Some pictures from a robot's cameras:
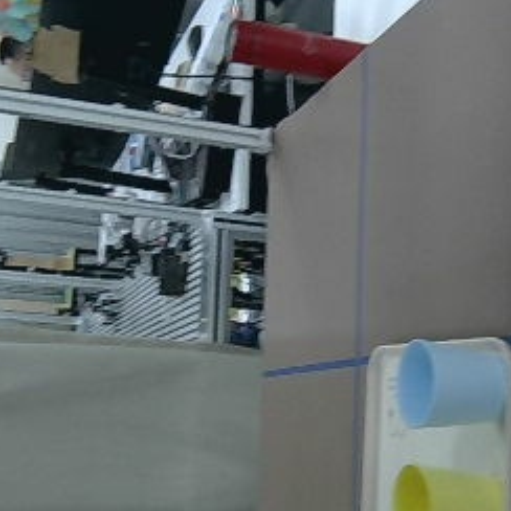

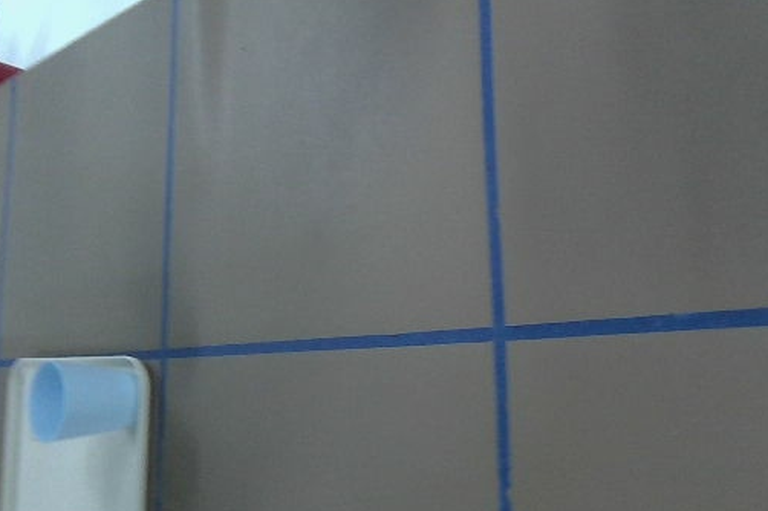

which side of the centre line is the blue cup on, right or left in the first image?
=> right
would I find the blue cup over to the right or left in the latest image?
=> left
